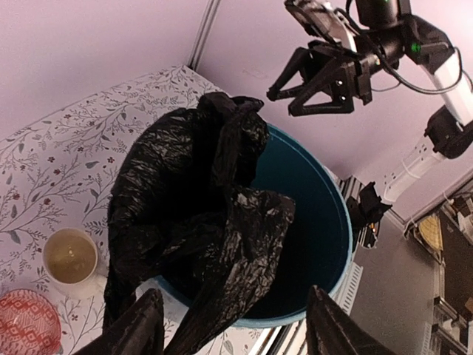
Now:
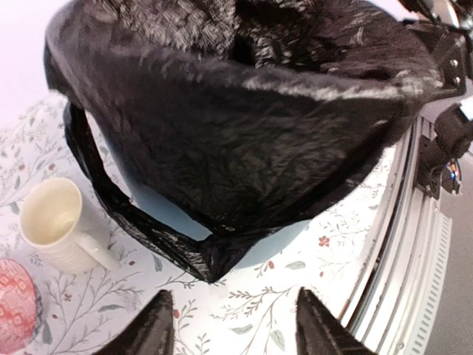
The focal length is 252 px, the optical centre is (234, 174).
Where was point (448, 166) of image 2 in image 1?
[368, 225]
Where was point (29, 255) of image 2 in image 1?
[35, 281]
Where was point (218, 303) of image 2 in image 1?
hidden
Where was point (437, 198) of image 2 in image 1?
[353, 251]
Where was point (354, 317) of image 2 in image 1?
[279, 334]
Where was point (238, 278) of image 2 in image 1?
hidden
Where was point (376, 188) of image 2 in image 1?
hidden
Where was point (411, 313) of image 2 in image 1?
hidden
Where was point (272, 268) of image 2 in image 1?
hidden
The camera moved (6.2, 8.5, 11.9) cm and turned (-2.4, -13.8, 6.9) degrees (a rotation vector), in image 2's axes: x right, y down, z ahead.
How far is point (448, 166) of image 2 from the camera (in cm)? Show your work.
In image 1: (368, 225)
Lens distortion: too large to triangulate
Depth ≈ 46.4 cm
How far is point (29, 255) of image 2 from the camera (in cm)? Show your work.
In image 1: (35, 281)
Lens distortion: too large to triangulate
Depth ≈ 26.5 cm
